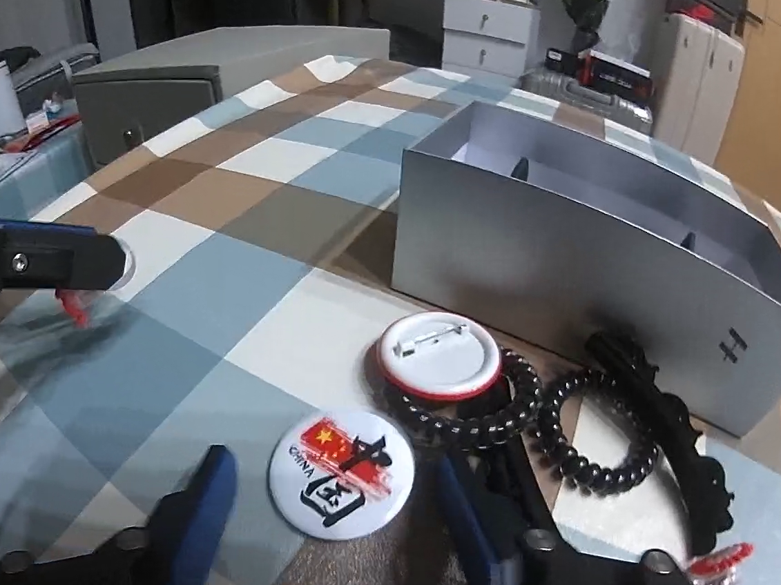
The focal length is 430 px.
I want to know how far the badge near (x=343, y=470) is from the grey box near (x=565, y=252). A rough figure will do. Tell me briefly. About 4 in apart.
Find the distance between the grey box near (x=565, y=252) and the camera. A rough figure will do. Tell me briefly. Maybe 5 in.
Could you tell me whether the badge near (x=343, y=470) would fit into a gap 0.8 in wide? no
